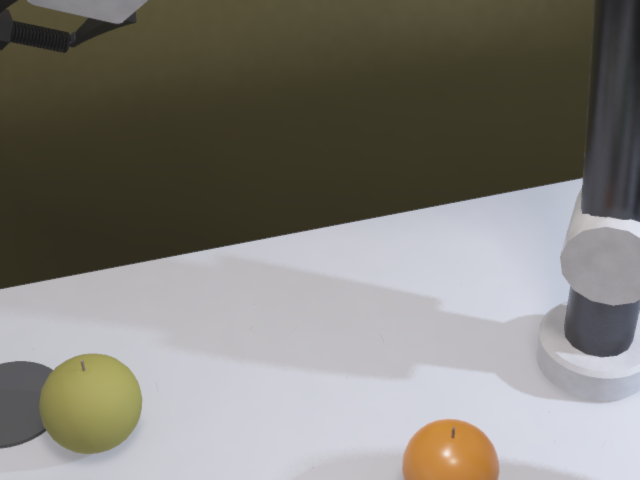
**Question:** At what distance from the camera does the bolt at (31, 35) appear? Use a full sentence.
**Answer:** The bolt at (31, 35) is at a depth of 960 mm.

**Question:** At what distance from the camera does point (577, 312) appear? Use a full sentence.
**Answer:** Point (577, 312) is at a depth of 914 mm.

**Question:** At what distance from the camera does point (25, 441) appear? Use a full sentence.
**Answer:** Point (25, 441) is at a depth of 909 mm.

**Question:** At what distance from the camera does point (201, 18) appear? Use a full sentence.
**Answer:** Point (201, 18) is at a depth of 1198 mm.

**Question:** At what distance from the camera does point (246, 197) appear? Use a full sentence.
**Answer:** Point (246, 197) is at a depth of 1360 mm.

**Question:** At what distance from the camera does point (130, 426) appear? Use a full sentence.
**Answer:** Point (130, 426) is at a depth of 877 mm.

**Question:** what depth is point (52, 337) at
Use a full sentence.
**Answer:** The depth of point (52, 337) is 1010 mm.

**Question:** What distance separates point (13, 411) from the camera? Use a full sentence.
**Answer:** From the viewpoint of this photo, point (13, 411) is 933 mm away.

